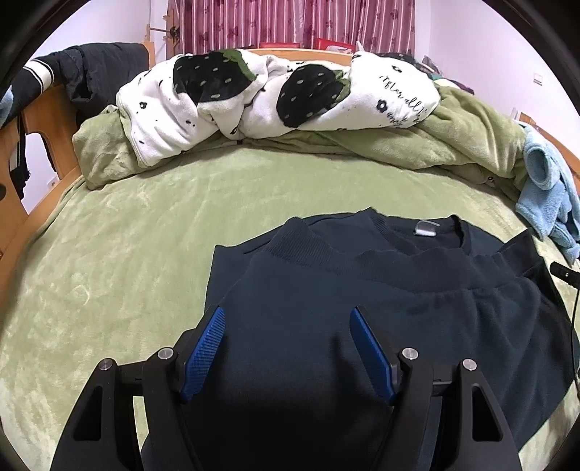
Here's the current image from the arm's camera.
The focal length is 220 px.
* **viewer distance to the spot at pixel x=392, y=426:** 4.3 cm
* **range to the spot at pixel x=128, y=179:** 36.5 cm
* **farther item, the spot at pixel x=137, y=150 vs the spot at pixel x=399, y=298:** the spot at pixel x=137, y=150
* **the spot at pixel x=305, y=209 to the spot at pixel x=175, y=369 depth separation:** 22.7 cm
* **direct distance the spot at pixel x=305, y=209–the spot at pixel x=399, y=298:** 17.4 cm
